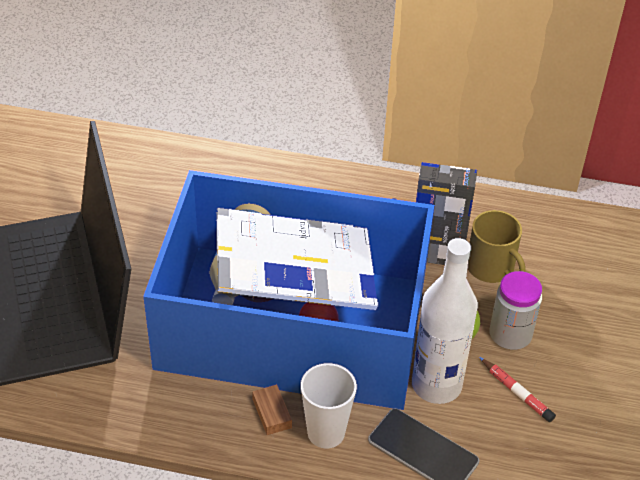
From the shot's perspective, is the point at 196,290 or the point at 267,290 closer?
the point at 267,290

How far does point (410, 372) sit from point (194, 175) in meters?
0.446

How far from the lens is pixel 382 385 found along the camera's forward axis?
1742 millimetres

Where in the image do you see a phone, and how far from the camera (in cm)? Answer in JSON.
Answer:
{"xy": [422, 448], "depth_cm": 172.2}

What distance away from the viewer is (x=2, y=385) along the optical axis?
5.857 ft

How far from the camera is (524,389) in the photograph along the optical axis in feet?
5.868

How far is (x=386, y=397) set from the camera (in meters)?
1.761

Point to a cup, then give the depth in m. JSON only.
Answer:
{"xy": [327, 392], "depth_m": 1.724}

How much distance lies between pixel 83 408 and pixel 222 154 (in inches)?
22.53

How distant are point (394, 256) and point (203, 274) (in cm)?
30.7

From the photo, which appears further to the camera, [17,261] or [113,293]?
[17,261]

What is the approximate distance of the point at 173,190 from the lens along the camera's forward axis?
2.074 m

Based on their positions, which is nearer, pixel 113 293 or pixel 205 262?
pixel 113 293

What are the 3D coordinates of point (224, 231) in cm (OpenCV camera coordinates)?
(-13.9, -1.2, 176.8)

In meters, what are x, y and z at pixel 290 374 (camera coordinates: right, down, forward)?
(-0.043, 0.196, 1.762)

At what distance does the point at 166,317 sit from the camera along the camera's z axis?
5.627ft

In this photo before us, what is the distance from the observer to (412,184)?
6.888 ft

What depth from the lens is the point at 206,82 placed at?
370.7 centimetres

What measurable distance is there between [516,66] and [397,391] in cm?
160.3
